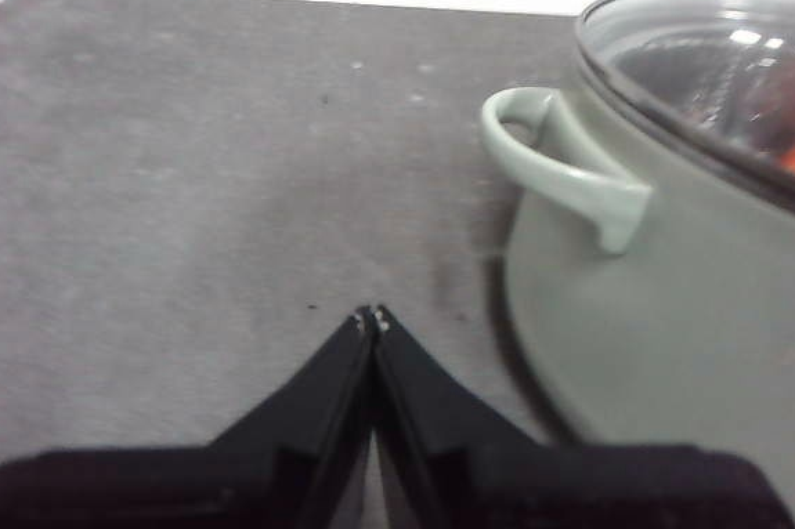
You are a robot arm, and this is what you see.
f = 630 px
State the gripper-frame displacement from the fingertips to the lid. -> right 6.3 inches, up 1.1 inches and forward 7.7 inches
